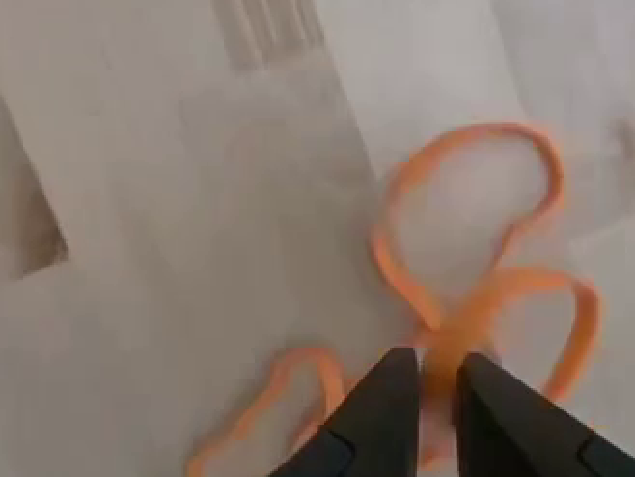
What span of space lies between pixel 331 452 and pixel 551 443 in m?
0.025

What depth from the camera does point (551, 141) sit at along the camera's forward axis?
0.177 metres

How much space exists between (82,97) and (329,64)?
0.237 ft

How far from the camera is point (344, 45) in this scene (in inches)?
7.09

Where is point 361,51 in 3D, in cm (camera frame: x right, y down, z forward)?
(1.3, -5.3, 18.0)

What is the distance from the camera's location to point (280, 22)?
0.181 m

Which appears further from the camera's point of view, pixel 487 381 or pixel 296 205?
pixel 296 205

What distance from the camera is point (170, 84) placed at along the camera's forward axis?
0.614 feet

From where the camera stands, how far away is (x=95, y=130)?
0.627ft

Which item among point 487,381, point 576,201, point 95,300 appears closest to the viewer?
point 487,381

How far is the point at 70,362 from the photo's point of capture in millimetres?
201

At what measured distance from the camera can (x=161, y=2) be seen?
0.184 m

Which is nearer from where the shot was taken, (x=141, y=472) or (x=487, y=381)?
(x=487, y=381)

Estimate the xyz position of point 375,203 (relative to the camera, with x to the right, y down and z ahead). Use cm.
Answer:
(1.7, -1.0, 18.4)

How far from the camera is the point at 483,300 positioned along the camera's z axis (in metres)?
0.184

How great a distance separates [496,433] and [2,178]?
17.1cm

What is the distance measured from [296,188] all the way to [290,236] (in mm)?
14

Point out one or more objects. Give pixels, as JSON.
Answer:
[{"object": "orange rubber band", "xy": [441, 344]}]
